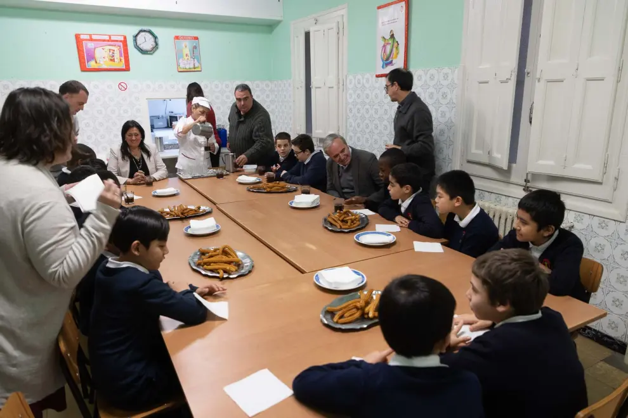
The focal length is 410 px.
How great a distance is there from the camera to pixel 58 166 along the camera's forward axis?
310 cm

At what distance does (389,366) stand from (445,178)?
5.79ft

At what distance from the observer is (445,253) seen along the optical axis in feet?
7.36

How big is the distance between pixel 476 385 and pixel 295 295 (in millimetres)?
902

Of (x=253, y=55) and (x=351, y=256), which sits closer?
(x=351, y=256)

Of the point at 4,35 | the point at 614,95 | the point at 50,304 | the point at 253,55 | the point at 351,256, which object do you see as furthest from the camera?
the point at 253,55

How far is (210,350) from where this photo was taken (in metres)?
1.42

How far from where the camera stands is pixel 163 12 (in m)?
5.67

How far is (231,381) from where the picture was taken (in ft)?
4.12

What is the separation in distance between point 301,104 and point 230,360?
5.33 meters

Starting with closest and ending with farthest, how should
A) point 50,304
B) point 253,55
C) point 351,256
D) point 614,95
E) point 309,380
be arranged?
1. point 309,380
2. point 50,304
3. point 351,256
4. point 614,95
5. point 253,55

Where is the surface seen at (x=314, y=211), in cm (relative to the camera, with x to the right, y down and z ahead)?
(0, 2, 308)

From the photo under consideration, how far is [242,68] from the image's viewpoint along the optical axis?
21.7 feet

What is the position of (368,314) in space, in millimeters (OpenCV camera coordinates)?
(205, 394, 1546)

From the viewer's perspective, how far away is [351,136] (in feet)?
16.8

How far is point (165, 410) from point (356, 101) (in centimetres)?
413

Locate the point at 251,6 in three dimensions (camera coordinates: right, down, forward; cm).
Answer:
(-93, -301, 615)

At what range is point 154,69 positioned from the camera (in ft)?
19.6

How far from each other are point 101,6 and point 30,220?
5.12 meters

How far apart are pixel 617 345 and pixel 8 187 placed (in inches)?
138

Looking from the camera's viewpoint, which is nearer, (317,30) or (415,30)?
(415,30)

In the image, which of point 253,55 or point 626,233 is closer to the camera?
point 626,233

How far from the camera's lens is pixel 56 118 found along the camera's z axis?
1349 mm
